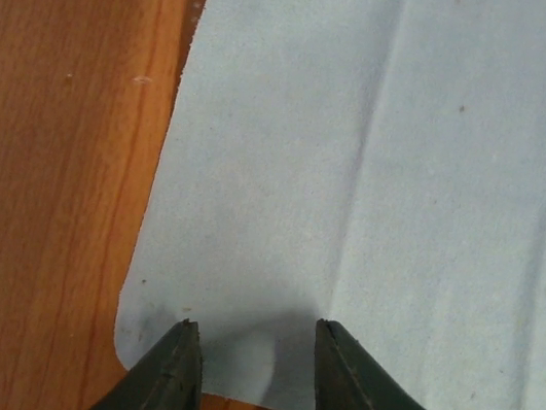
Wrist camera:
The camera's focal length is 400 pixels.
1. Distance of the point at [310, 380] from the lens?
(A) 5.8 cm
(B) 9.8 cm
B
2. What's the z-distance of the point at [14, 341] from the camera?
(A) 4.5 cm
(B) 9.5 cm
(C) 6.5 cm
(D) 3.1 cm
B
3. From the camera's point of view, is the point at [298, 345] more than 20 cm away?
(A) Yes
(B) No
B
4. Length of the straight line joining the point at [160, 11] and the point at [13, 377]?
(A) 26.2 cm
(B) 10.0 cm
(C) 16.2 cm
B
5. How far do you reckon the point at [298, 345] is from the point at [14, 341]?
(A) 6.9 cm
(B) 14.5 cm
A
